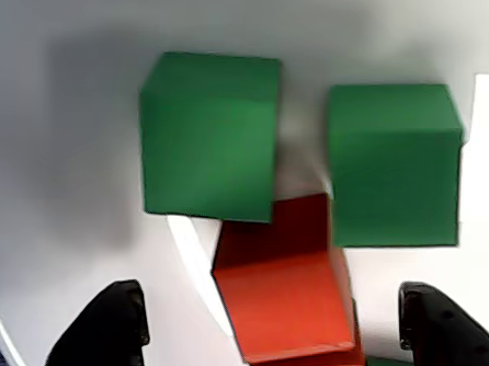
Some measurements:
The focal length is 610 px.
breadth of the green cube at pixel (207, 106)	2 centimetres
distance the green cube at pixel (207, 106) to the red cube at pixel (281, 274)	3 centimetres
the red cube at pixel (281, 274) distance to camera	10 centimetres
